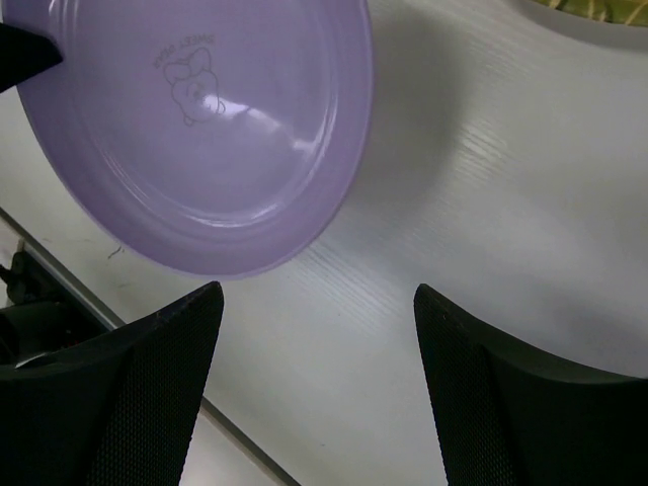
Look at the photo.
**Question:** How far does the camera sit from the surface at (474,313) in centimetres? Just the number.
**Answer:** 27.1

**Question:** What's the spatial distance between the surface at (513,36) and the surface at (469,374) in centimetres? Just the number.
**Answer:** 22.6

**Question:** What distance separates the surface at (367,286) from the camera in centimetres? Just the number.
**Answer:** 30.1

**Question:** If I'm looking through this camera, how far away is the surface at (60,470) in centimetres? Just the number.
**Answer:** 6.6

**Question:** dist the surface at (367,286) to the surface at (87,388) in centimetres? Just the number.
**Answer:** 24.2

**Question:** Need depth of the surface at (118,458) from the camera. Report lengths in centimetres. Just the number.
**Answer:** 7.9

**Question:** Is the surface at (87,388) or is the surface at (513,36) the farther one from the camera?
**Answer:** surface at (513,36)

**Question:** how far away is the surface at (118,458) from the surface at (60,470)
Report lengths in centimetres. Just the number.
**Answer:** 1.4

